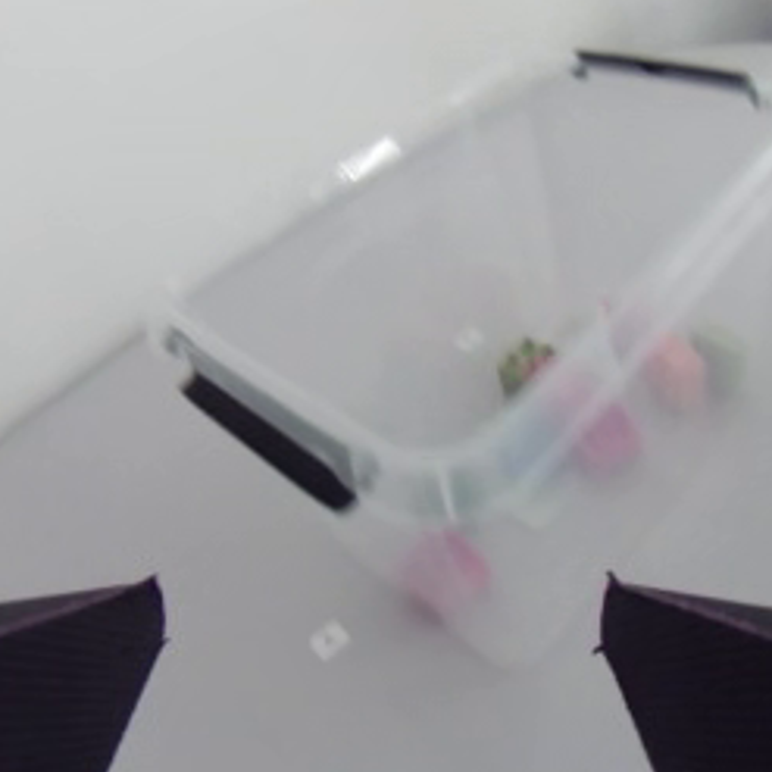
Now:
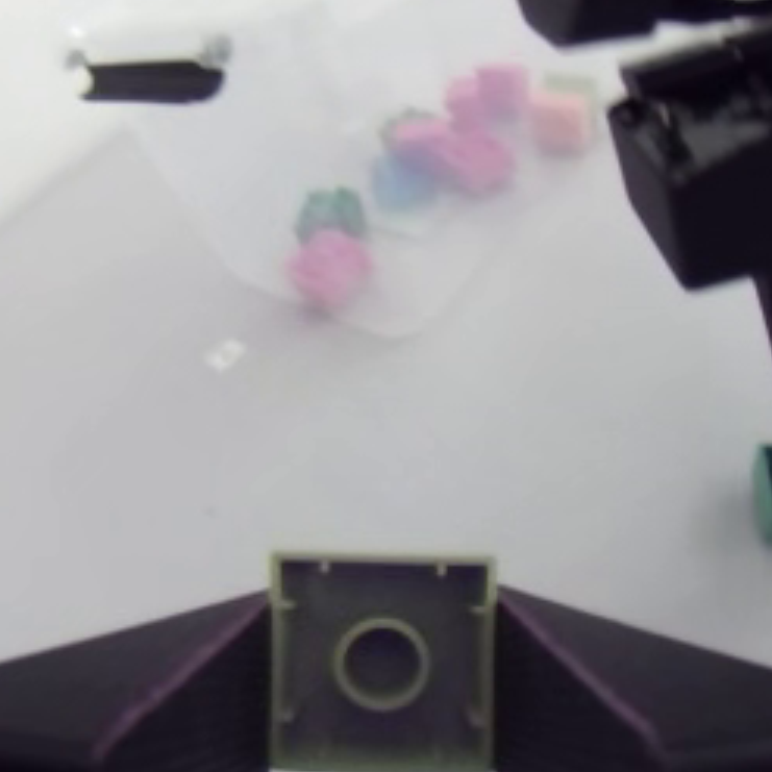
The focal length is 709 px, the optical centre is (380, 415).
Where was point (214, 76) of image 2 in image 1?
[348, 495]
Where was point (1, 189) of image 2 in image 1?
[87, 339]
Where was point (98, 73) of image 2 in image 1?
[202, 380]
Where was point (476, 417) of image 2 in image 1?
[585, 770]
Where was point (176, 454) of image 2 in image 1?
[278, 749]
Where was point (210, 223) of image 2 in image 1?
hidden
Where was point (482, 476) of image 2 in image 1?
out of view
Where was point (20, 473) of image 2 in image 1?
hidden
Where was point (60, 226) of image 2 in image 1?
[150, 401]
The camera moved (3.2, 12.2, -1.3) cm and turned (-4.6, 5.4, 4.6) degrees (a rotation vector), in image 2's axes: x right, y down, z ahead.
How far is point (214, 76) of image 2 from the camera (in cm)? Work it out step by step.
Same point in image 1: (348, 495)
Lens distortion: too large to triangulate
Depth ≈ 21.5 cm
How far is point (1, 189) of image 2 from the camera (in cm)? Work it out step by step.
Same point in image 1: (87, 339)
Lens distortion: too large to triangulate
Depth ≈ 57.4 cm
